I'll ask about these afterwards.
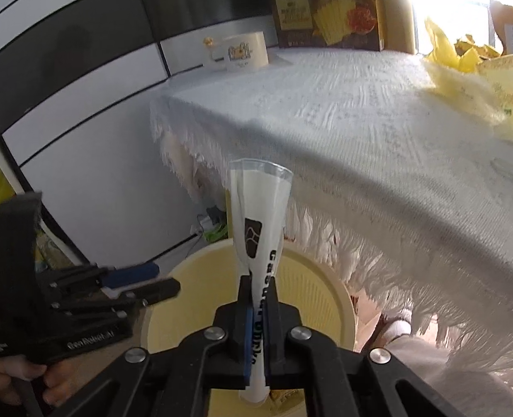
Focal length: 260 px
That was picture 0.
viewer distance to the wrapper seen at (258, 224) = 0.107 meters
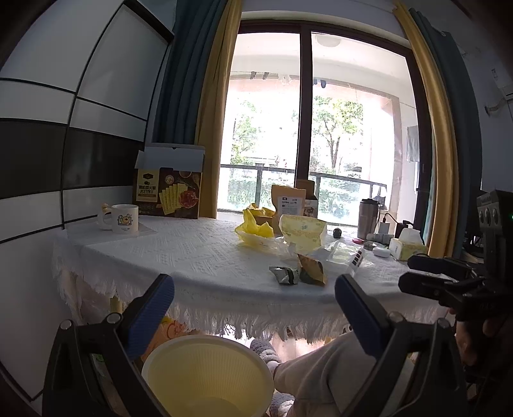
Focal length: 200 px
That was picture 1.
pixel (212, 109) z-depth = 0.865 meters
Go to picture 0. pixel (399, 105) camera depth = 0.230 meters
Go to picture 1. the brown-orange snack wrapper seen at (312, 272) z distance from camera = 0.356 meters
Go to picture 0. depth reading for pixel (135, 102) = 0.648 meters
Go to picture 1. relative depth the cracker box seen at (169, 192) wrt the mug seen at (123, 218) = 0.307 meters
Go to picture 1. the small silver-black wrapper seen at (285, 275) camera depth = 0.360 meters
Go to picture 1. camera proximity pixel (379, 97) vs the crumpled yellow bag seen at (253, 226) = the crumpled yellow bag seen at (253, 226)
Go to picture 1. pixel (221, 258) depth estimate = 0.464 meters
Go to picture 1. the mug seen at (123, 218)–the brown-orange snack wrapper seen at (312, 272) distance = 0.554 meters
